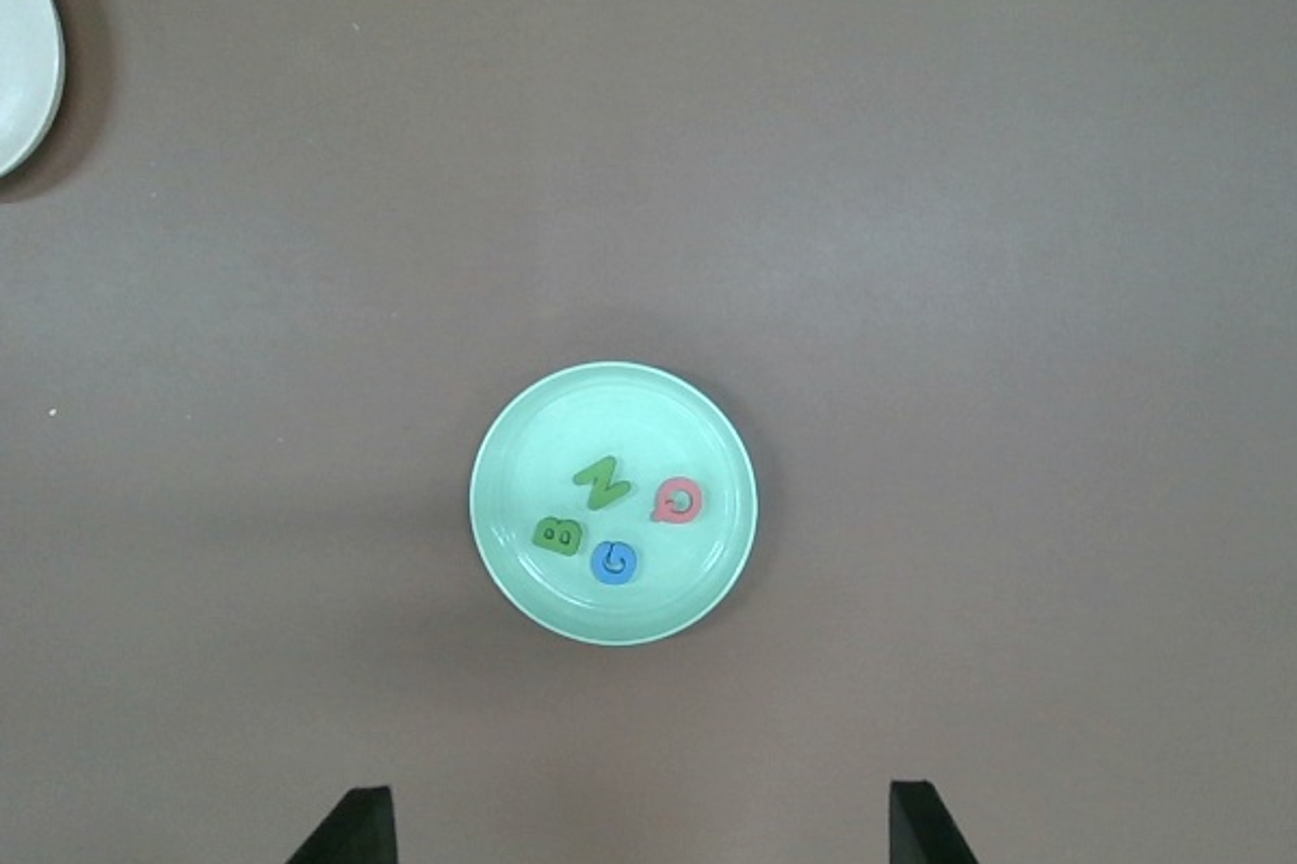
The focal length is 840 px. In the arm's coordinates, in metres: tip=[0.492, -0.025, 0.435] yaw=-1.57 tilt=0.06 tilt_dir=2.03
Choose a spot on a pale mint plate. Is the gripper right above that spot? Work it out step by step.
Pale mint plate: at (613, 479)
Going straight down, the gripper lands at: (710, 488)
Error right in the image ≈ -0.069 m
Error up in the image ≈ 0.007 m
Image right, in the arm's axes = (cos(yaw), sin(yaw)) = (cos(-1.57), sin(-1.57)) = (0.001, -1.000)
Image up, in the arm's axes = (-sin(yaw), cos(yaw)) = (1.000, 0.001)
Move = error right × image right + error up × image up = -0.069 × (0.001, -1.000) + 0.007 × (1.000, 0.001) = (0.007, 0.069) m
Goal = tip + move = (0.492, -0.025) + (0.007, 0.069) = (0.499, 0.044) m
Length of the move = √(0.007² + 0.069²) = 0.069 m
Lined up (within 0.02 m)? 0.069 ≥ 0.02, so no
